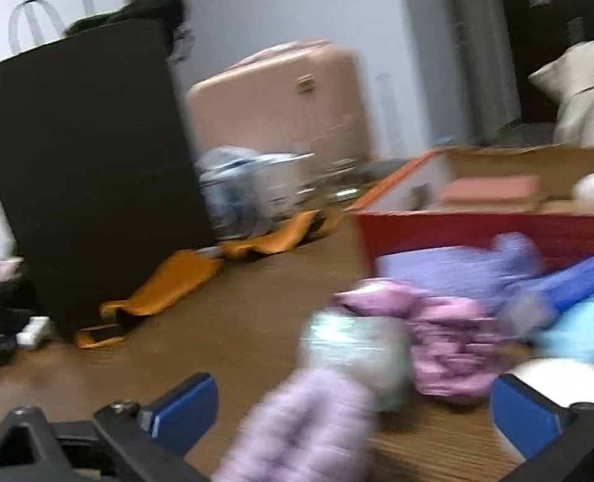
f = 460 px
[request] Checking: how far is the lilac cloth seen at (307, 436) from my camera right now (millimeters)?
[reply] 183 millimeters.
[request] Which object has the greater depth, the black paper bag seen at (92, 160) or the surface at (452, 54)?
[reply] The surface at (452, 54), by depth.
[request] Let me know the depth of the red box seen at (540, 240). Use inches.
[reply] It's roughly 11.8 inches from the lens.
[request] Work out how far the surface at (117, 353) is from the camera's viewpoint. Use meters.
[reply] Maybe 0.421 meters.
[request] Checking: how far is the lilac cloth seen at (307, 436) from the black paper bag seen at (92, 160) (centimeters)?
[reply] 41.8 centimeters
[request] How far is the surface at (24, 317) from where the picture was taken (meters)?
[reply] The camera is 0.498 meters from the surface at (24, 317).
